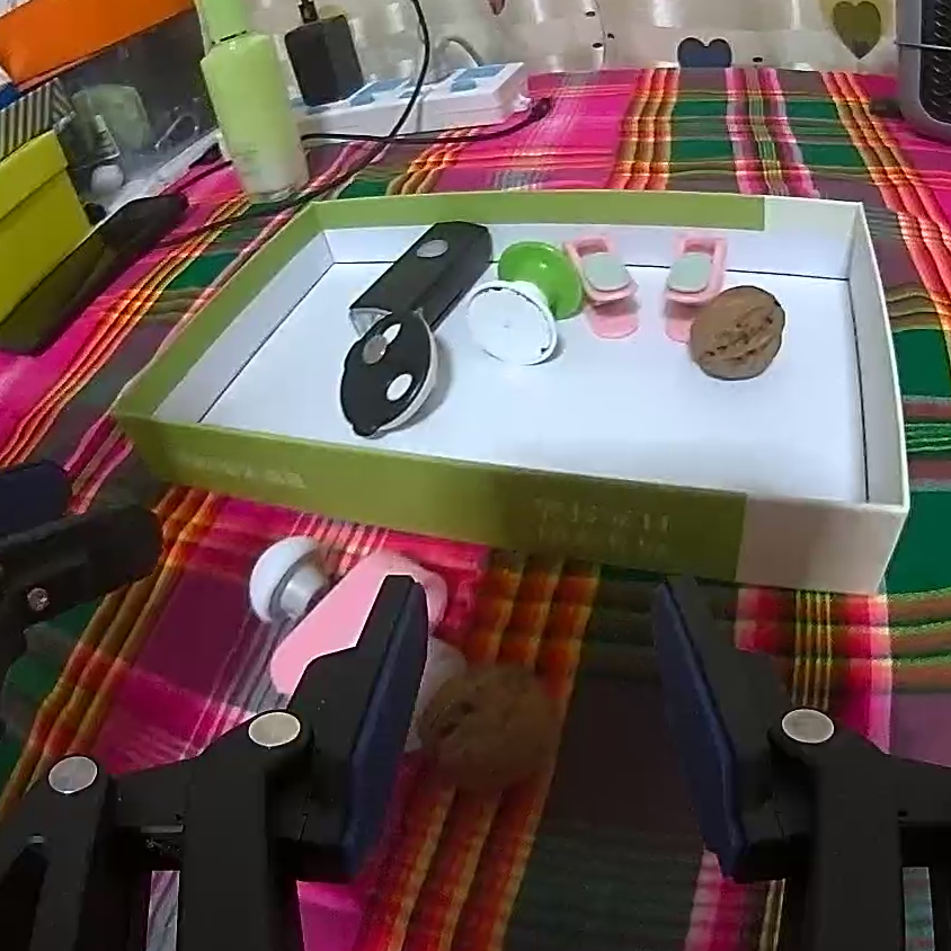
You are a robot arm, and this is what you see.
the walnut_width (inches)	1.1
the walnut/the green-and-white box tray farther from lens	walnut
the white cap observed depth (inches)	6.5
Distance (the green-and-white box tray located at (516, 495), the white cap located at (282, 579)) (inches)	2.5
